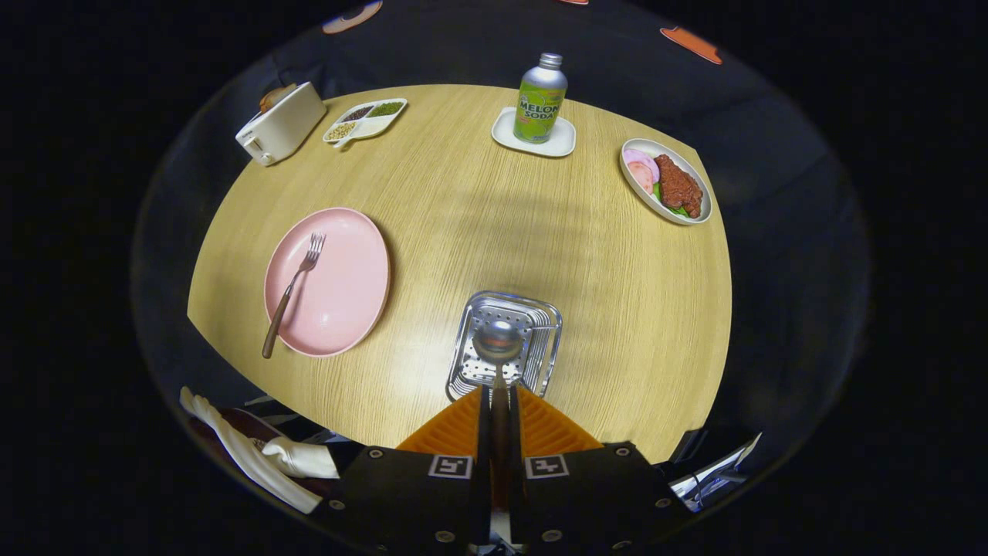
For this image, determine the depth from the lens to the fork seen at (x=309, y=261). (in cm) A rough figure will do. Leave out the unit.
27

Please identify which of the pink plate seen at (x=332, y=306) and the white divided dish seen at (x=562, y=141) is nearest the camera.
pink plate

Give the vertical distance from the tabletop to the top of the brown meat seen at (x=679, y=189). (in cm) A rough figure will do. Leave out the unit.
4

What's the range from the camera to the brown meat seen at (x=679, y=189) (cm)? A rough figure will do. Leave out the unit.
30

